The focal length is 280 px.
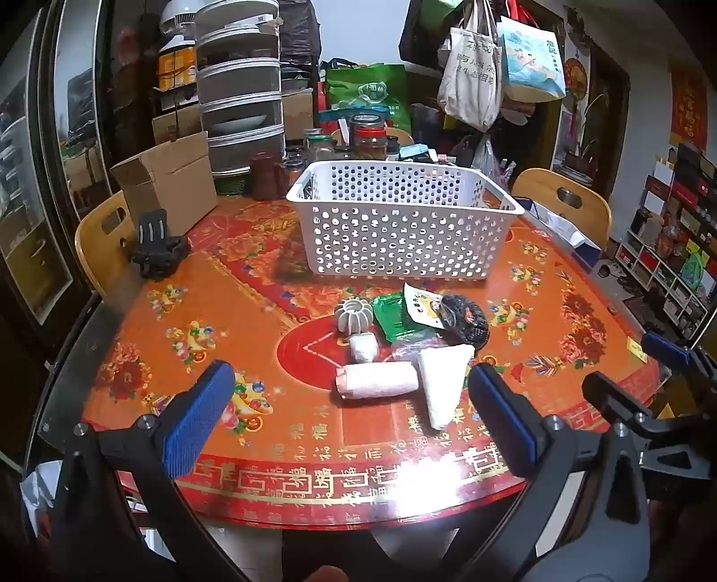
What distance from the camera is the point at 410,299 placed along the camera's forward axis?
0.322 meters

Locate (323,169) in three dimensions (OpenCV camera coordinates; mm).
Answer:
(-49, -205, 466)

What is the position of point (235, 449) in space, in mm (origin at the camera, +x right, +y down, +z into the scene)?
(-104, 151, 201)

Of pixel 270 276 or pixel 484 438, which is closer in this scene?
pixel 484 438

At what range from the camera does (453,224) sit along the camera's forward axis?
311 millimetres

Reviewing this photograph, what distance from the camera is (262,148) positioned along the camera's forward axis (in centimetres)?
65.8

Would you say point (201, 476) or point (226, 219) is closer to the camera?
point (201, 476)

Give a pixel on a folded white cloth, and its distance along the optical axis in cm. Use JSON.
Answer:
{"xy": [442, 385], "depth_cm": 22.5}

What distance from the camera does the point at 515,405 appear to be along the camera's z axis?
7.3 cm

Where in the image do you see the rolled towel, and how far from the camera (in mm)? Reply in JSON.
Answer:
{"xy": [377, 381], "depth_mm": 234}

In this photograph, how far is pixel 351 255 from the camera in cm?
35.5

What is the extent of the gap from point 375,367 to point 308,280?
0.190 meters

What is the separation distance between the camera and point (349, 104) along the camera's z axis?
102.6 cm

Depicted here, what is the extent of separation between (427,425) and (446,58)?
114.9cm

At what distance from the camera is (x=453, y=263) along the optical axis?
353mm

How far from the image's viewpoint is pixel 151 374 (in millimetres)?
253

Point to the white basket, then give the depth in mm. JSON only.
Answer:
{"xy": [403, 224], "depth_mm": 315}

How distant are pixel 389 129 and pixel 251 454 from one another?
1.239 metres

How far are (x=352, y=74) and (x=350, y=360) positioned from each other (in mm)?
1243

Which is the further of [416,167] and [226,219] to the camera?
[226,219]

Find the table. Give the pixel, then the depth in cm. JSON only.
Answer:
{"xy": [560, 314], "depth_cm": 32.5}
